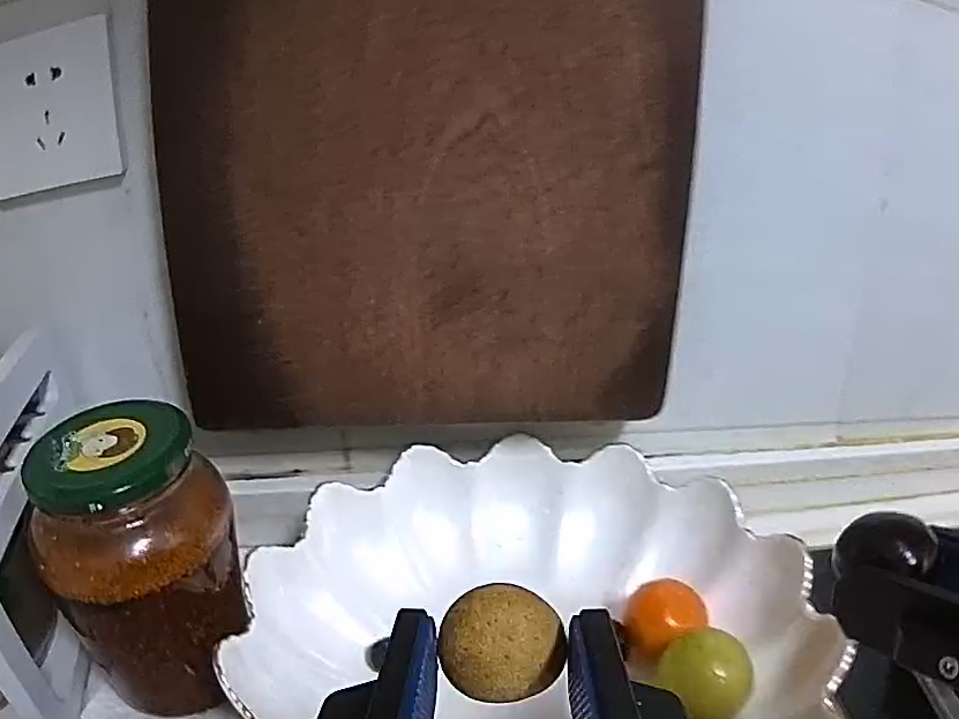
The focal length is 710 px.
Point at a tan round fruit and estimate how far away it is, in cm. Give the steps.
Location: (499, 635)
Endpoints: (501, 583), (501, 702)
Apparent size = 702 - 583 = 119 px
Physical size: about 2.1 cm
Distance from the camera = focal length * physical size / apparent size = 710 * 2.1 / 119 = 12.5 cm
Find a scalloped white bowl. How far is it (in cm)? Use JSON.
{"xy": [576, 531], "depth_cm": 41.8}
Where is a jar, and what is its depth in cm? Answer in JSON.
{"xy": [134, 547], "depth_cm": 26.6}
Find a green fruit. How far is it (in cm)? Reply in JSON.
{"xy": [704, 666], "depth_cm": 30.0}
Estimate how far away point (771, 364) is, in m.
0.43
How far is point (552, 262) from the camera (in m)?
0.35
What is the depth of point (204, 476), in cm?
30.4
